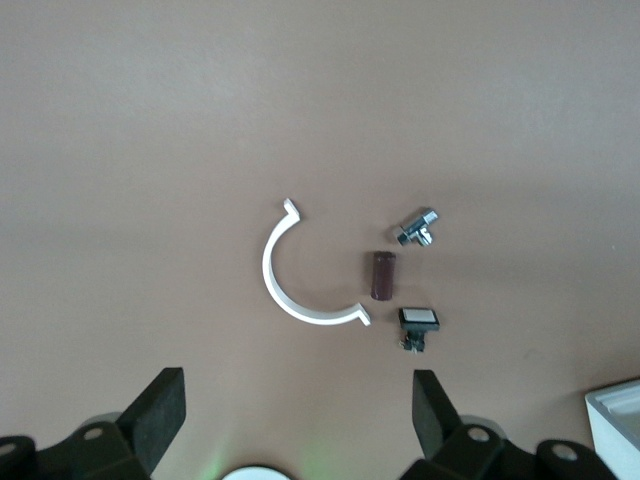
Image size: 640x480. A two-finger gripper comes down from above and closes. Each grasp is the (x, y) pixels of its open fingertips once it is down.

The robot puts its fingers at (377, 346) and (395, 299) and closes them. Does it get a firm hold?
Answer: No

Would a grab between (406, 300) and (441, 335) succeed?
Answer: No

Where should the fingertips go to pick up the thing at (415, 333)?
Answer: [[392, 327], [440, 325]]

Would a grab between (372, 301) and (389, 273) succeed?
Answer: No

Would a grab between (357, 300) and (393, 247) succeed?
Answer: No

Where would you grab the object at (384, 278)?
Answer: [[364, 273], [399, 274]]

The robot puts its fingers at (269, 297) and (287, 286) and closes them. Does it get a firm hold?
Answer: Yes

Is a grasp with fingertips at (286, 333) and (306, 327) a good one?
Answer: No

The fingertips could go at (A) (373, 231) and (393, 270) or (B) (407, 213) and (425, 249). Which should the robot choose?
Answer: B

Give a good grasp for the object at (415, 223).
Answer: [[407, 211], [429, 248]]

